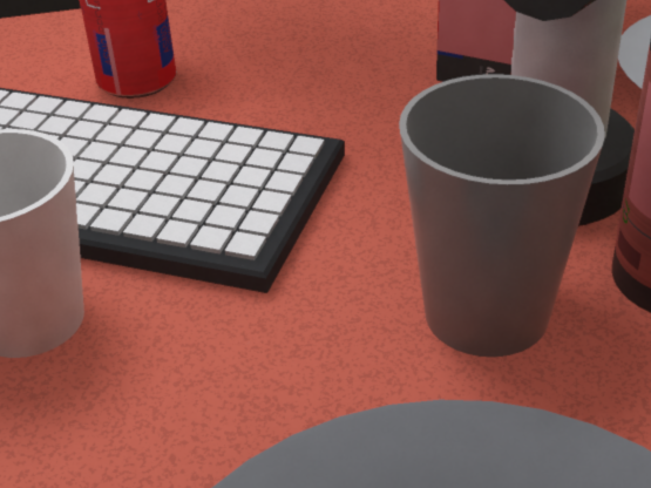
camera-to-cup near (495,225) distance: 42 cm
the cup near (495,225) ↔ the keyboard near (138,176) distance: 24 cm
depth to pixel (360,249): 55 cm
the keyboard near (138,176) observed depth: 58 cm
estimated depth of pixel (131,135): 62 cm
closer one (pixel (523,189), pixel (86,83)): pixel (523,189)
